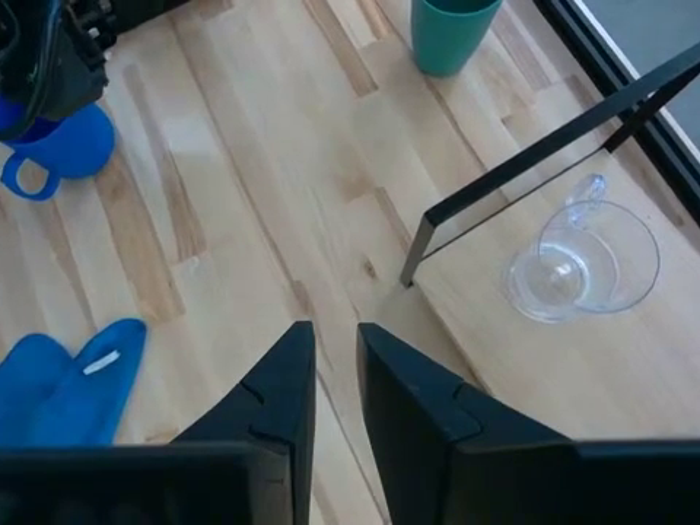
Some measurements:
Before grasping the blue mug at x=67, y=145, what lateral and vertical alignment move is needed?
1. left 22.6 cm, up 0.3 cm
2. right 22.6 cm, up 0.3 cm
1.
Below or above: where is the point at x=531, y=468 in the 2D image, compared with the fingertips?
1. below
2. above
1.
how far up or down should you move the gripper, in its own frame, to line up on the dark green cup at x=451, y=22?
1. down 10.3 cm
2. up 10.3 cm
2.
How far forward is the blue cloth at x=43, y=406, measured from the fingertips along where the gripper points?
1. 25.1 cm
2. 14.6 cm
1.
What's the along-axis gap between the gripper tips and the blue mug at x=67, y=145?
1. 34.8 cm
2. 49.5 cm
1.
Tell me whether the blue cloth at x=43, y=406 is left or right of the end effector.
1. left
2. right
1.
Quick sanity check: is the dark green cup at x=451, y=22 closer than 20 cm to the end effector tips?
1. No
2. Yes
1.
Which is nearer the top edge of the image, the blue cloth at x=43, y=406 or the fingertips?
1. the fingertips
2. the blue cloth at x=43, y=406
1.
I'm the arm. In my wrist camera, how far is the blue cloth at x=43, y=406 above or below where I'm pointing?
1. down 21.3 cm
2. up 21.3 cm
1.
